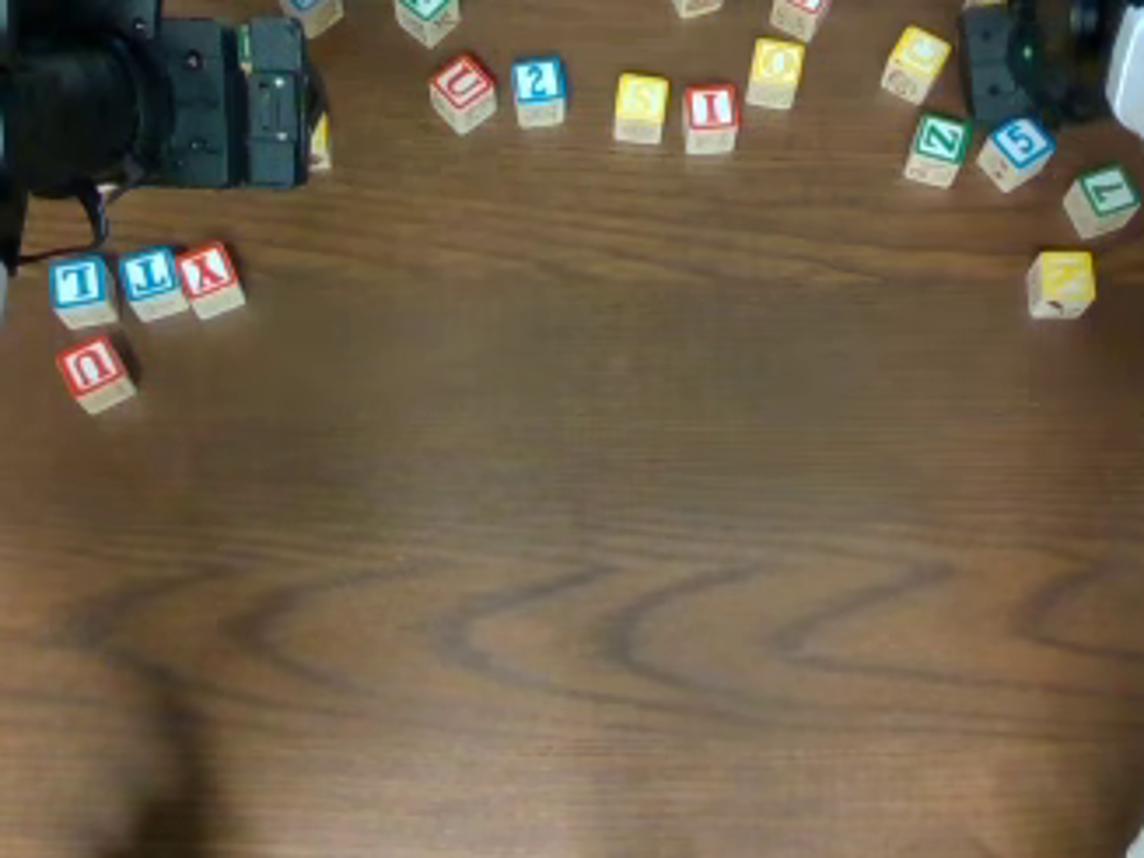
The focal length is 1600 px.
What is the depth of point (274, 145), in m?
0.64
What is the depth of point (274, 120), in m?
0.63
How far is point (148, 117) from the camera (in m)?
0.60
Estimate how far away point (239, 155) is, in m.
0.64
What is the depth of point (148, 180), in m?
0.63
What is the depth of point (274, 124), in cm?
63.3
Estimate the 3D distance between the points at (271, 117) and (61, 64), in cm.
9.9
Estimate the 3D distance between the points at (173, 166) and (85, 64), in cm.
6.7
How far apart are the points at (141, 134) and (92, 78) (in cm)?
4.0
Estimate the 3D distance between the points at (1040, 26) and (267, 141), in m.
0.45
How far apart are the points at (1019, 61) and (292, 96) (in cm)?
45.0
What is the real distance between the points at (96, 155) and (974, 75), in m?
0.53
